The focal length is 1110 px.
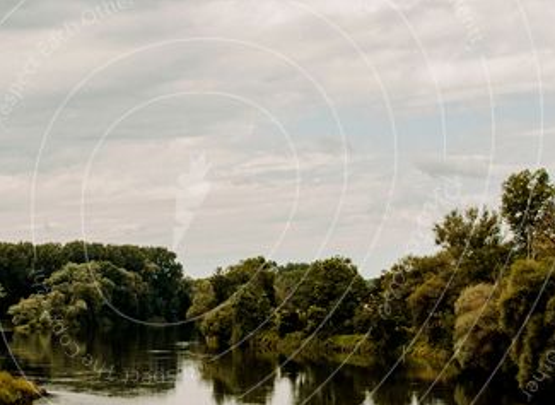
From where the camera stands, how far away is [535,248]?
251 ft

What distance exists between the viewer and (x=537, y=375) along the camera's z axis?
56.3m

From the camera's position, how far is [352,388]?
65.8 meters

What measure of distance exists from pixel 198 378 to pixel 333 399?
1318 cm

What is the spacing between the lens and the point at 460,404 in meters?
58.4

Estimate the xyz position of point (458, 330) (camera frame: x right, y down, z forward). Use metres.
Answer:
(10.60, 7.56, 66.41)

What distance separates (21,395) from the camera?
54.0 m

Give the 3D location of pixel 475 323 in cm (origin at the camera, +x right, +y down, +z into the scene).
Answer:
(1115, 688, 6391)

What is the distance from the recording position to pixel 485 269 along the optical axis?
265 feet

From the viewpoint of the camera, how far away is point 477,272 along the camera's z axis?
3176 inches

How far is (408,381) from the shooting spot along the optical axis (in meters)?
69.4

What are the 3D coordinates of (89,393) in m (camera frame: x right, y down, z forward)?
(-10.00, 10.19, 58.48)

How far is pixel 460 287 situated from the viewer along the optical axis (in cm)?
7945
